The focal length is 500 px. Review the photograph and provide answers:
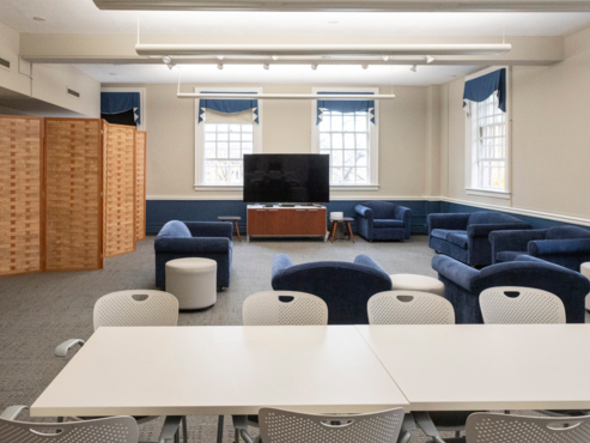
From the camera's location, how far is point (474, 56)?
5919 mm

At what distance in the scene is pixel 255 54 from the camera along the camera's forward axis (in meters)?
5.46

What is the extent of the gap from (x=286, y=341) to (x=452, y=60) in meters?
5.08

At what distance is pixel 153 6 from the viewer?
11.0ft

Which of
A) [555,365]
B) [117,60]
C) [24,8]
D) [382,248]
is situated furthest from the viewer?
[382,248]

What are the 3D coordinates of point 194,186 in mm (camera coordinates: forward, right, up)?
(10119, -2095, 763)

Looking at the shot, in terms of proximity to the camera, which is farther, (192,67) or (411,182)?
(411,182)

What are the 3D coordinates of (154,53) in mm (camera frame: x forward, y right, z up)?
(5133, -1526, 1835)

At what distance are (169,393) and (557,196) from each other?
21.0 feet

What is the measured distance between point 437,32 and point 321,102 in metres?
4.06

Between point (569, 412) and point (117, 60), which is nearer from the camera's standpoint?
point (569, 412)

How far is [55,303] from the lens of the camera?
5.23 m

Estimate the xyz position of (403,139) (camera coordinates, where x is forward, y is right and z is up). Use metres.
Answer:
(10.59, 2.28, 1.79)

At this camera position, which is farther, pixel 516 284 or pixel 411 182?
pixel 411 182

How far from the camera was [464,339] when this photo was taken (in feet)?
7.83

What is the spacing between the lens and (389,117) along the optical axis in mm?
10493

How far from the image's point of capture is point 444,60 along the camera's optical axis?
20.6 ft

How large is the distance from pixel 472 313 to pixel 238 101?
6966mm

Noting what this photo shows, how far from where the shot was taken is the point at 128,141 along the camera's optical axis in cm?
869

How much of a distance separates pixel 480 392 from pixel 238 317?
3331 millimetres

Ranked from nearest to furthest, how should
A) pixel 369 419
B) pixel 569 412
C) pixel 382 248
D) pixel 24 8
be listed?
pixel 369 419 < pixel 569 412 < pixel 24 8 < pixel 382 248

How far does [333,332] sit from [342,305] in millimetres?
1381

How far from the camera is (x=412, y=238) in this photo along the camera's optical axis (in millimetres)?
10217
